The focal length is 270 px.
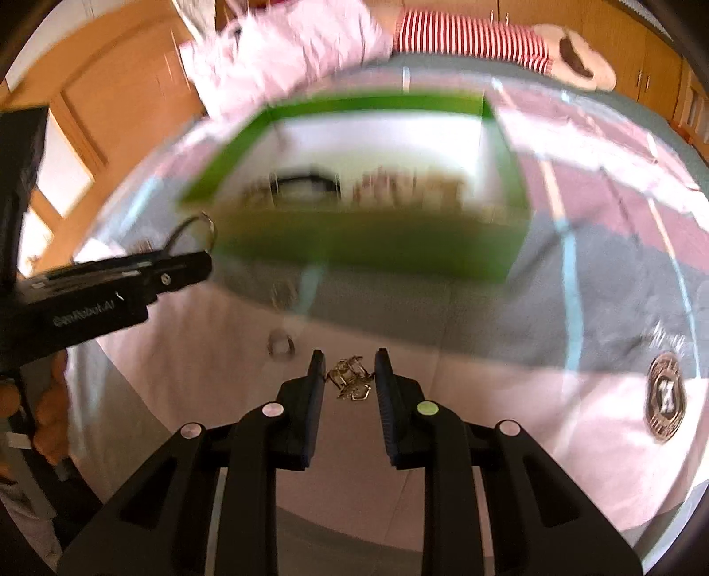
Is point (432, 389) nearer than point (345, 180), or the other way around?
point (432, 389)

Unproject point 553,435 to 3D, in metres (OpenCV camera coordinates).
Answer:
(0.127, 0.092, 0.116)

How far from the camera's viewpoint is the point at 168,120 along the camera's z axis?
1.499 ft

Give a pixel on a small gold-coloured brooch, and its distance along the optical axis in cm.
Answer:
(350, 381), 12.4 cm

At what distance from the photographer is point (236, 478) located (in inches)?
1.93

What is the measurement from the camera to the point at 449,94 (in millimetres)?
223

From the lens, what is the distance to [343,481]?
5.18 inches

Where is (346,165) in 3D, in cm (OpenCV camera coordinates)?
(-0.4, -13.6, 28.0)

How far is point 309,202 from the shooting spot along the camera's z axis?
0.154m

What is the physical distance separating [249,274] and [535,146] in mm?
374

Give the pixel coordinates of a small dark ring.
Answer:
(282, 346)

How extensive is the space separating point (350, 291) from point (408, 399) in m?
0.119

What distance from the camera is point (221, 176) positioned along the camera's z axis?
244 mm

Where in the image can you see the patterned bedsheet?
[576, 399]

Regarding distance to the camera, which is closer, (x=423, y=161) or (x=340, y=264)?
(x=340, y=264)

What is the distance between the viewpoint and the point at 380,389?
95mm

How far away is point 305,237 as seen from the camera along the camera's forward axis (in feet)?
0.605

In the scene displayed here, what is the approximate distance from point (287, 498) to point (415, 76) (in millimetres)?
682

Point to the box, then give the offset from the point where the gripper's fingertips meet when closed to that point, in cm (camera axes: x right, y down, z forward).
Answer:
(364, 248), offset (0.8, -6.3, 5.2)

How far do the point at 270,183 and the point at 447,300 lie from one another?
7.50 inches

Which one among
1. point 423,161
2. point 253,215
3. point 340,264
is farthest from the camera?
point 423,161
